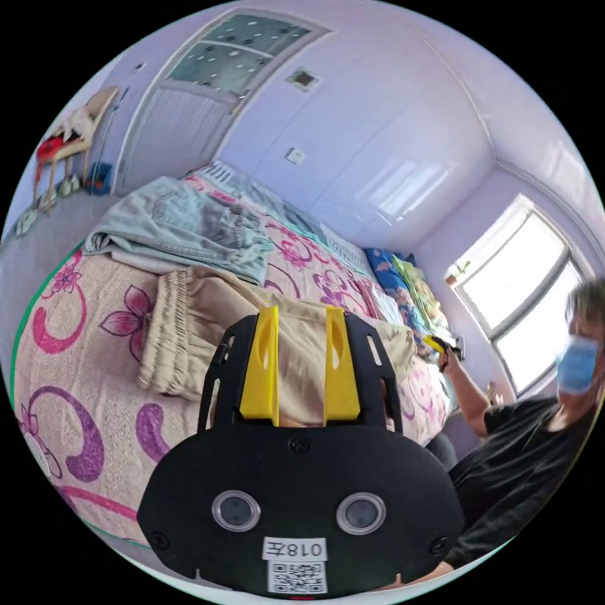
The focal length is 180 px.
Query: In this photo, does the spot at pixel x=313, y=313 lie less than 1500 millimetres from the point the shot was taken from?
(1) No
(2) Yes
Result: 2
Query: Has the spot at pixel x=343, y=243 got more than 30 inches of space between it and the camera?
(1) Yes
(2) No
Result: 1
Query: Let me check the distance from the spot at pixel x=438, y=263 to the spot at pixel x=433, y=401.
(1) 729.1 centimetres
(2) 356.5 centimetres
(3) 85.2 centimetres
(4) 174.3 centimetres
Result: 4
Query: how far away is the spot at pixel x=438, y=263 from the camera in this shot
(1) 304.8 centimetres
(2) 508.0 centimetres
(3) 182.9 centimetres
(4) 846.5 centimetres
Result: 3
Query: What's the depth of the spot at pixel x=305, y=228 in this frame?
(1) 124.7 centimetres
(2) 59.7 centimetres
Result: 1
